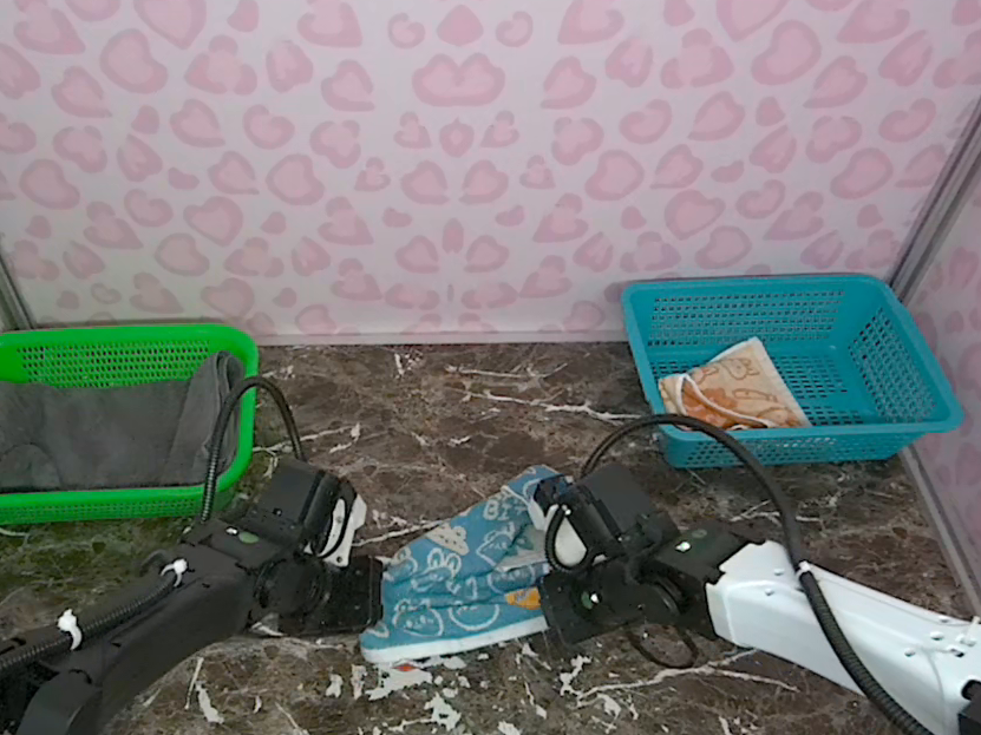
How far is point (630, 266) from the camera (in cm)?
118.0
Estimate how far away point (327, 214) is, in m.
1.115
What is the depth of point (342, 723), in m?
0.893
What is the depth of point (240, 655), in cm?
93.7
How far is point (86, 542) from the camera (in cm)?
103.0
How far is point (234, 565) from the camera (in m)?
0.632
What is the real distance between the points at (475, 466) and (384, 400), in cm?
15.7
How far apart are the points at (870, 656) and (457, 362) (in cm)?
75.3
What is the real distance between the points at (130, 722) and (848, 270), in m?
1.054
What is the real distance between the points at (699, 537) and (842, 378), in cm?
66.2
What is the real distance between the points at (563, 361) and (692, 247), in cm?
22.3
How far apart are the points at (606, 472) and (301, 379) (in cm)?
58.1
